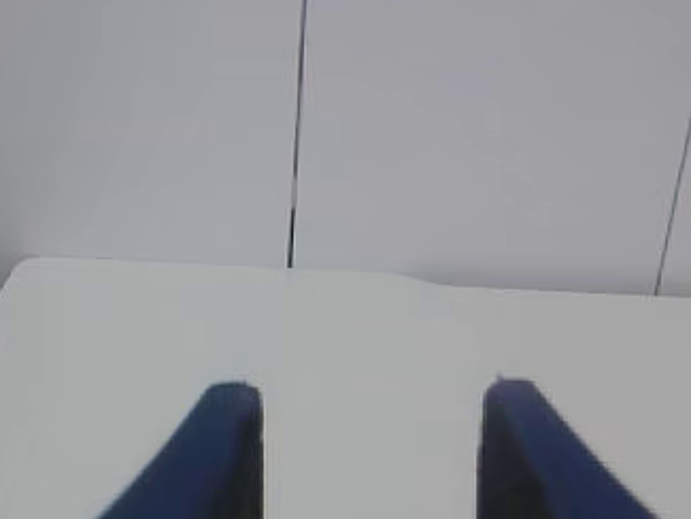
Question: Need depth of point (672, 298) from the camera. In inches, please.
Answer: Approximately 43.7 in.

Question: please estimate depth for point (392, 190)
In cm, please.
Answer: Approximately 107.0 cm.

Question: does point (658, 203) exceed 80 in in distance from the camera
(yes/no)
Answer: No.

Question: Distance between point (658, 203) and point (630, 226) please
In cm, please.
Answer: Approximately 3.7 cm.

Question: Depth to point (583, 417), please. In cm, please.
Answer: Approximately 89.5 cm.

